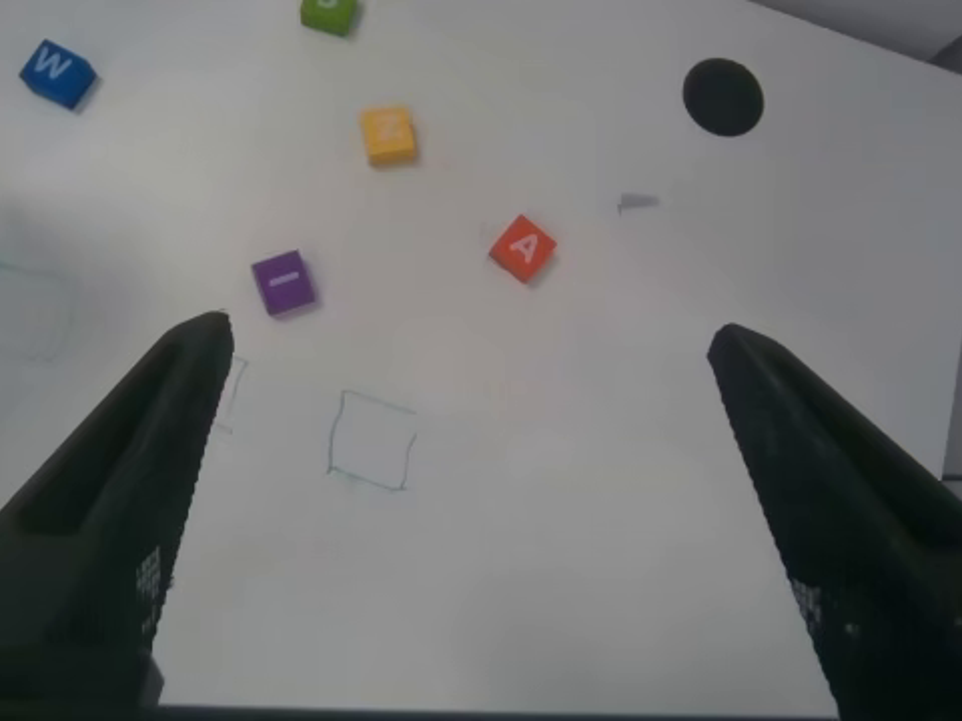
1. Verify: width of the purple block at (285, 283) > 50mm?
No
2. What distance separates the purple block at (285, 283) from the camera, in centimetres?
38.4cm
